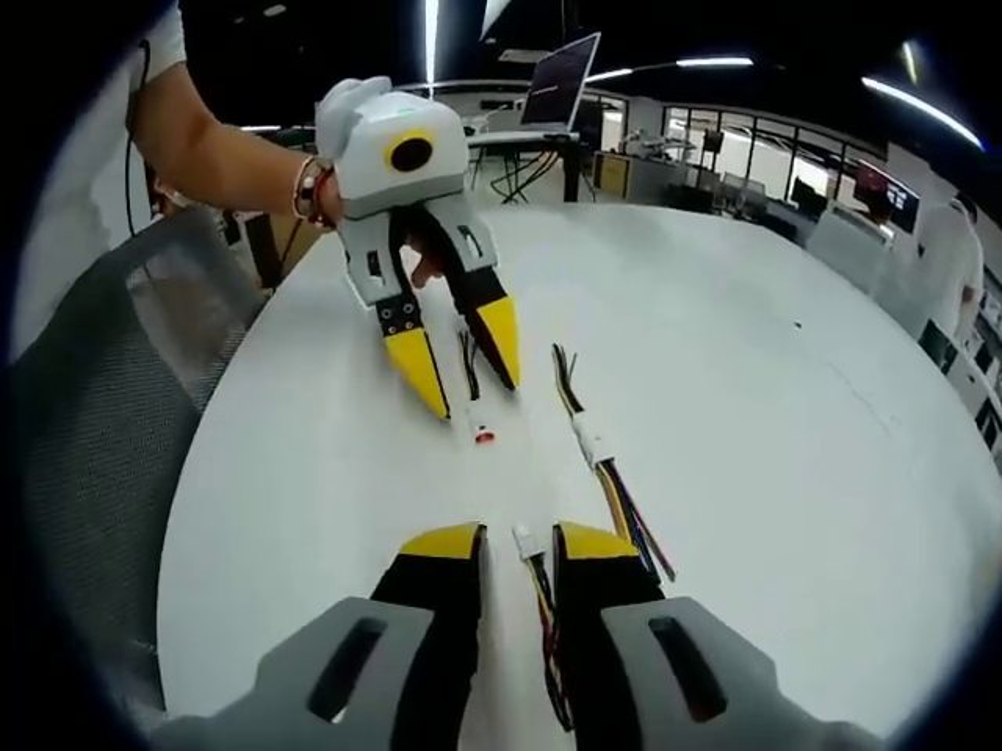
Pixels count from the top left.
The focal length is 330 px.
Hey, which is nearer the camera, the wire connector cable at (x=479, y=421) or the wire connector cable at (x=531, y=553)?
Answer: Of the wire connector cable at (x=479, y=421) and the wire connector cable at (x=531, y=553), the lower depth value goes to the wire connector cable at (x=531, y=553).
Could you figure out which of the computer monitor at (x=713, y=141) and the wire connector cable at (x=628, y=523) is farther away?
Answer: For the computer monitor at (x=713, y=141) versus the wire connector cable at (x=628, y=523), the deeper object is the computer monitor.
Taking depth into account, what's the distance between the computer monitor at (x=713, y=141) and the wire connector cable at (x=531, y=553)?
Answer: A string stretched from the computer monitor at (x=713, y=141) to the wire connector cable at (x=531, y=553) would measure 526.5 centimeters.
